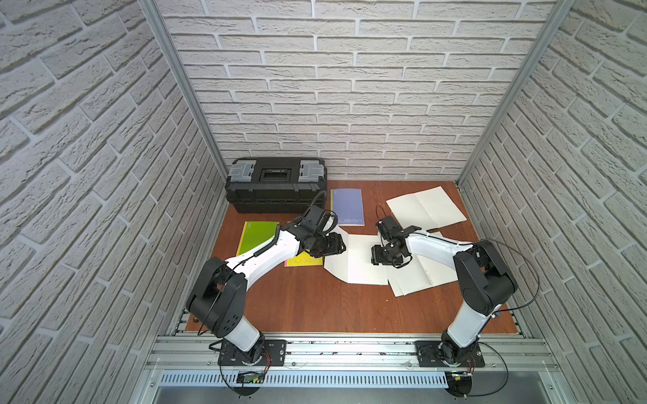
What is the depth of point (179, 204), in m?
0.882
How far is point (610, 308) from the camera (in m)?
0.592
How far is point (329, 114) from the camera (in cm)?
100.6
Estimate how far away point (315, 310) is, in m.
0.841
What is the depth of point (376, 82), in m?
0.902
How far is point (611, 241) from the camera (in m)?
0.587
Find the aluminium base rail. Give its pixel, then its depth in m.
(318, 362), 0.749 m
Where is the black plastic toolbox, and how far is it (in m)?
(257, 184), 0.972 m
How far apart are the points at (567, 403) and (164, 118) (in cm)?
149.0
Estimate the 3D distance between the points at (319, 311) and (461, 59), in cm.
99.0
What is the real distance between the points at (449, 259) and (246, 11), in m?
0.894
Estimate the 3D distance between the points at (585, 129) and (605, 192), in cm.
17.7
